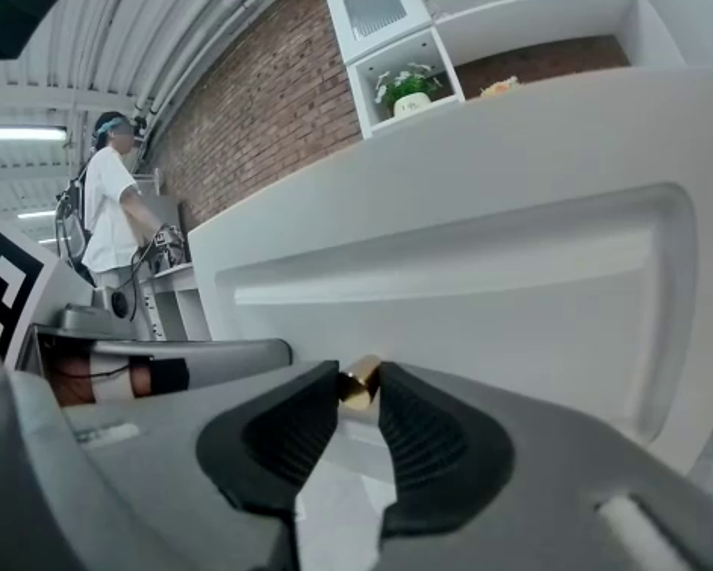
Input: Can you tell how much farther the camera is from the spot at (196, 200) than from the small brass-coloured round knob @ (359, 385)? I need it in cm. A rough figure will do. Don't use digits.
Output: one hundred fifty-six centimetres
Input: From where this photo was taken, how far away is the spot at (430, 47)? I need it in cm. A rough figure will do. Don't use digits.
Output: forty-four centimetres
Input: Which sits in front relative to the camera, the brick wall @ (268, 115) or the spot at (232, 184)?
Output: the brick wall @ (268, 115)
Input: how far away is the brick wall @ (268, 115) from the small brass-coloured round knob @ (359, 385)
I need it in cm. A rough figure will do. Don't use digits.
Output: one hundred fifty-one centimetres
